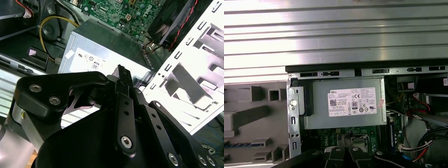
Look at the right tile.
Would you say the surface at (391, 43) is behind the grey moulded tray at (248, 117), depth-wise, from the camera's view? yep
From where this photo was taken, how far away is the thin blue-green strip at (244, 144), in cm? Looks like 35.6 centimetres.
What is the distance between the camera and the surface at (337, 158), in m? 0.094 metres.
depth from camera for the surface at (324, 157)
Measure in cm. 10.5 centimetres.
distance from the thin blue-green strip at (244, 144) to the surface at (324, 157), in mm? Around 354 millimetres, point to point.
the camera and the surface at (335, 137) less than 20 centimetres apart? nope
